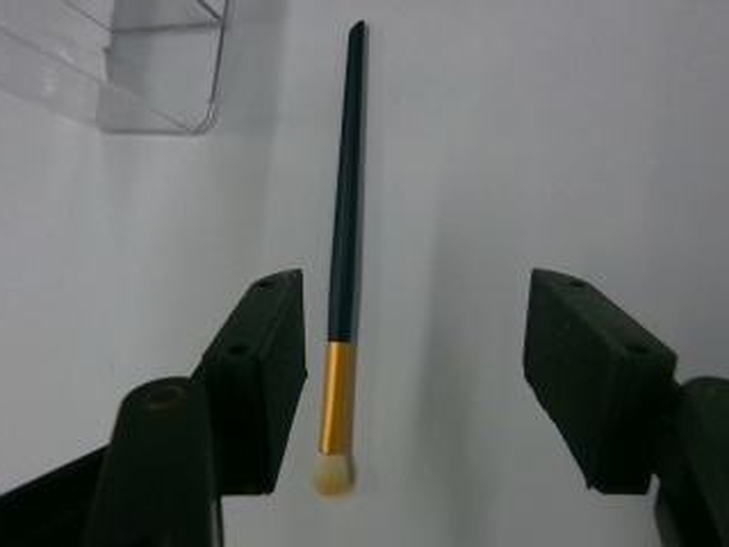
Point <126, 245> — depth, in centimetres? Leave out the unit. 20.1
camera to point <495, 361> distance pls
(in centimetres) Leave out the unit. 15.0
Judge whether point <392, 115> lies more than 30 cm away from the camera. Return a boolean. false
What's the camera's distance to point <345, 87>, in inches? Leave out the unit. 6.7
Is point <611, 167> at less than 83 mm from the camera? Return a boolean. false
